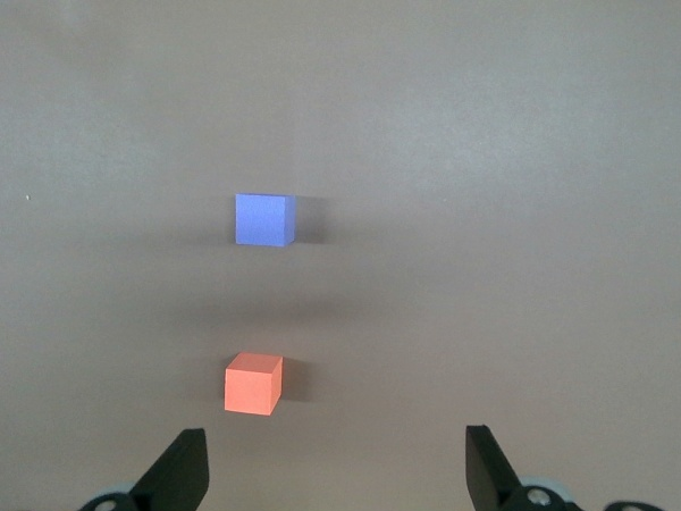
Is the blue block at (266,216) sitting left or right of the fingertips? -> left
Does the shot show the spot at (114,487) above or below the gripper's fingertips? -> below
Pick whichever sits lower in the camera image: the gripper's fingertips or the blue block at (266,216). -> the gripper's fingertips
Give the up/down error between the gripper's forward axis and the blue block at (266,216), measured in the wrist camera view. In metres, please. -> 0.086 m up
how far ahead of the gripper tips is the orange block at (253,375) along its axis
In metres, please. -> 0.394 m
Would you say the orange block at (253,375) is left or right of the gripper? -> left
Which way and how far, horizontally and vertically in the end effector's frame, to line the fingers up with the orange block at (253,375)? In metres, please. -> 0.131 m left, 0.117 m down
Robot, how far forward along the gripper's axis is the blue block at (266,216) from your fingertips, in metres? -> 0.370 m
